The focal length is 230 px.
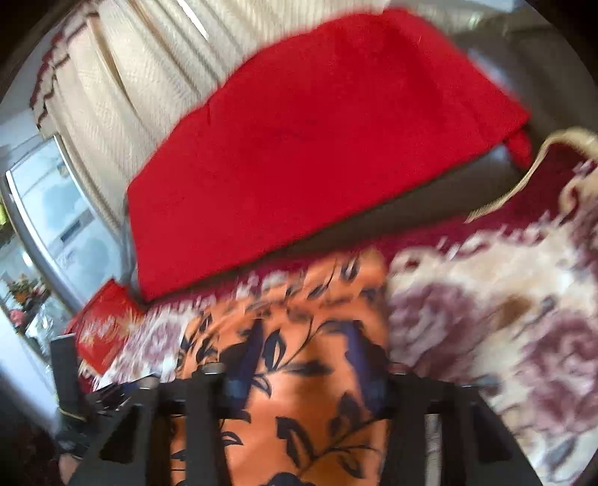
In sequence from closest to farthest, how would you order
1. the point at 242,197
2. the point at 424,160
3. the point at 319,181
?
the point at 424,160 → the point at 319,181 → the point at 242,197

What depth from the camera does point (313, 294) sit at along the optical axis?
213 millimetres

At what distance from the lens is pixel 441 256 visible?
260 mm

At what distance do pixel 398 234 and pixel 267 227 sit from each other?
285 millimetres

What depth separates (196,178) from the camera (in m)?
0.597

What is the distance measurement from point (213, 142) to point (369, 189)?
45.8 centimetres

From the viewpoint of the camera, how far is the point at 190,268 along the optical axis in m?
0.653

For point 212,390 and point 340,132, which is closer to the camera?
point 212,390

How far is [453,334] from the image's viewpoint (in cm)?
17.7

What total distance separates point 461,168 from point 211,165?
1.978ft

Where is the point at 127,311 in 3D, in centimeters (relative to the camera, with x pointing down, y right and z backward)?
(17.8, -63.3, -64.3)

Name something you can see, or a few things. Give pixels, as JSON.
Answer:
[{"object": "cream curtain", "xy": [123, 74]}, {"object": "window", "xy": [56, 209]}]

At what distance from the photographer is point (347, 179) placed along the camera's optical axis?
41.2 centimetres

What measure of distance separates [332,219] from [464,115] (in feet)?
1.136

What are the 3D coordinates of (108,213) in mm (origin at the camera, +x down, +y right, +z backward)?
(-324, -1287, -1104)

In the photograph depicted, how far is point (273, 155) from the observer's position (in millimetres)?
477

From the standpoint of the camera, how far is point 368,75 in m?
0.343

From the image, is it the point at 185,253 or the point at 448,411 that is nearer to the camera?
the point at 448,411
